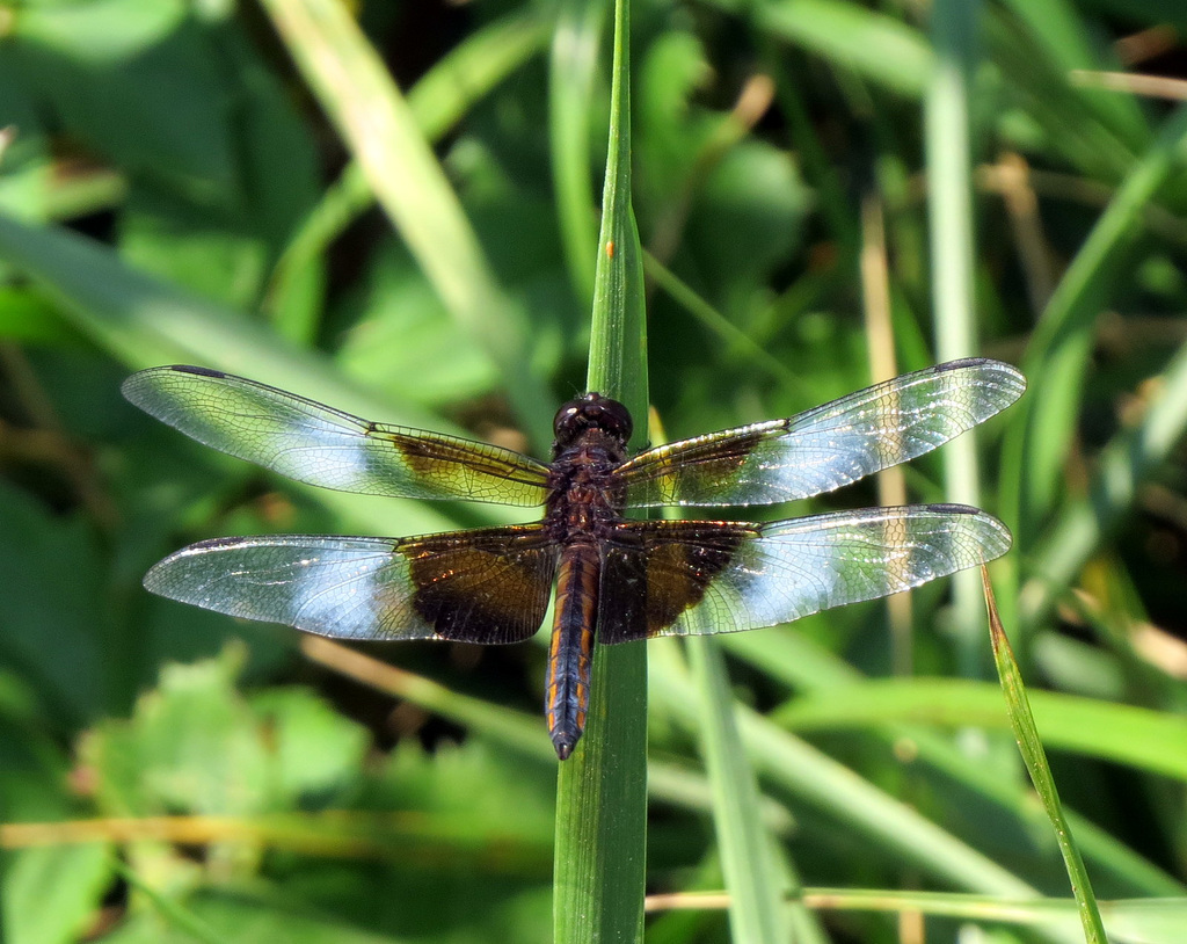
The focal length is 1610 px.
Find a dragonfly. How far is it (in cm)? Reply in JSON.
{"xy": [579, 523], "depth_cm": 14.3}
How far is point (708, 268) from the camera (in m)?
0.19
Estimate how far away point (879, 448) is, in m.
0.14
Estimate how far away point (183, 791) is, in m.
0.17
